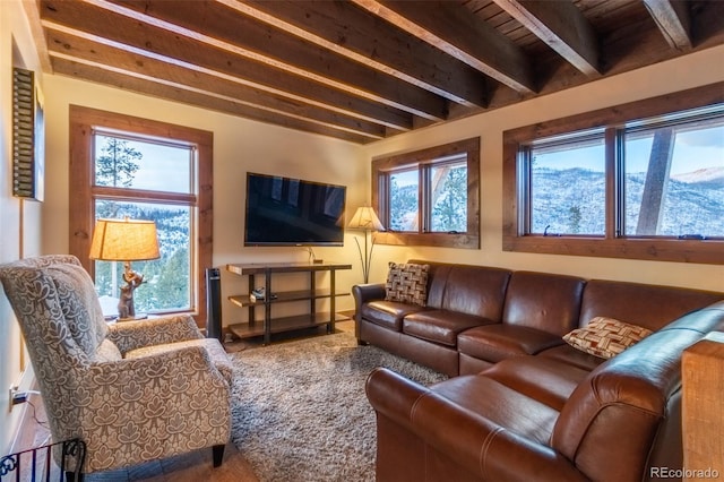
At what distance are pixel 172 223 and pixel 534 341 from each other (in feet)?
11.3

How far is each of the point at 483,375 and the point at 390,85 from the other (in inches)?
104

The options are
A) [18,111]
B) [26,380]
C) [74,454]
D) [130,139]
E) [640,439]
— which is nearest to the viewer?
[640,439]

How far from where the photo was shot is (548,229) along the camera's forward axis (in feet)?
10.6

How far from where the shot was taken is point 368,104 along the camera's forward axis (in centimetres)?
376

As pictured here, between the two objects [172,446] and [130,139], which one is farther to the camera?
[130,139]

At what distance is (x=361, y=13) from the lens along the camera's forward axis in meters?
2.44

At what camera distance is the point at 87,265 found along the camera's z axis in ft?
10.0

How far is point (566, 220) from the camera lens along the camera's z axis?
3.11 m

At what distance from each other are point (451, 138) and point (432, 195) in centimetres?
71

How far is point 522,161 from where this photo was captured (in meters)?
3.37

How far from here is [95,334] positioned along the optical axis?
5.78 ft

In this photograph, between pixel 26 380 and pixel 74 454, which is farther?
pixel 26 380

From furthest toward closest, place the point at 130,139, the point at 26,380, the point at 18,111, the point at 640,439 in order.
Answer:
the point at 130,139 > the point at 26,380 > the point at 18,111 > the point at 640,439

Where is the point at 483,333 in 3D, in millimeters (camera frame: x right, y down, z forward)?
(912, 692, 2611)

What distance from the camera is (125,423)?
1.52 m

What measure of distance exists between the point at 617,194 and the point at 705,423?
9.16 feet

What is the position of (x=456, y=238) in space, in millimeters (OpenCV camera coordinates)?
(1052, -31, 3877)

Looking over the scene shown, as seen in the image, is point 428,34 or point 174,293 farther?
point 174,293

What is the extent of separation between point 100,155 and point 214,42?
172cm

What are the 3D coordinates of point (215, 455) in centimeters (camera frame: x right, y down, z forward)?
(-74, 109, 177)

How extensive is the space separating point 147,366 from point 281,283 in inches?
103

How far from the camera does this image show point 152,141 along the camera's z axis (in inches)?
134
